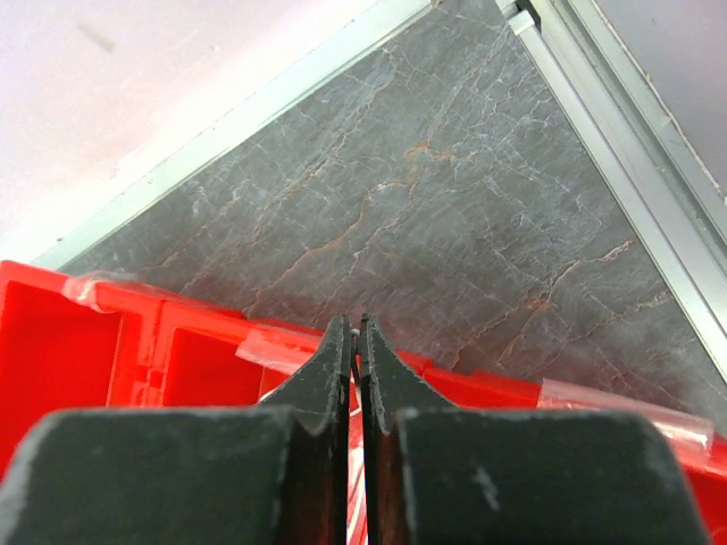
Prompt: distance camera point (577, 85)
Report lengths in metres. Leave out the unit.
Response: 0.24

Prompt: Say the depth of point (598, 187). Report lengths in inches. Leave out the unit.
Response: 8

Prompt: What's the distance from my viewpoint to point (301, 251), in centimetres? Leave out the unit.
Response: 26

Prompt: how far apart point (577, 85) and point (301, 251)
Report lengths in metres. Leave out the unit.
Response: 0.18

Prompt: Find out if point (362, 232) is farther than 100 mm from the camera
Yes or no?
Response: Yes.

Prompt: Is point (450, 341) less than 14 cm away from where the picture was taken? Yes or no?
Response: No.

